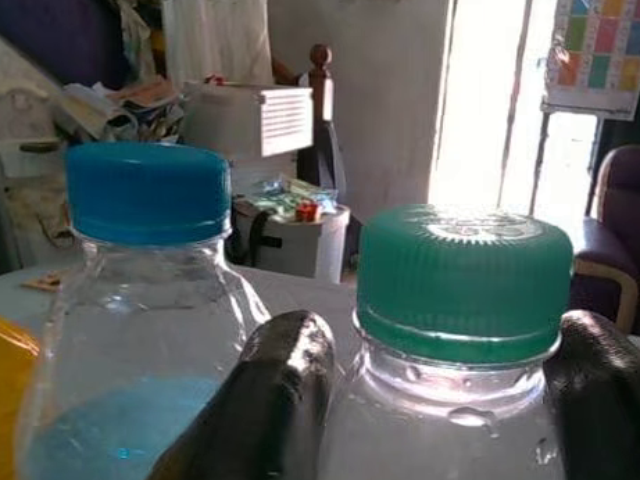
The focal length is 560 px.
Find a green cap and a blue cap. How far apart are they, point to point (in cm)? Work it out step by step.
Green cap: at (462, 287), depth ≈ 7.7 cm
Blue cap: at (135, 193), depth ≈ 12.4 cm
Gap in the image plane ≈ 7.0 cm
Depth gap = 12.4 − 7.7 = 4.7 cm
Straight-line distance = √(gap in the image plane² + depth gap²) = √(7.0² + 4.7²) = 8.4 cm
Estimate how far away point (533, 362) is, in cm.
8.7
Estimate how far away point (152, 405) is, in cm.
12.9
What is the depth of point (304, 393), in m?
0.082
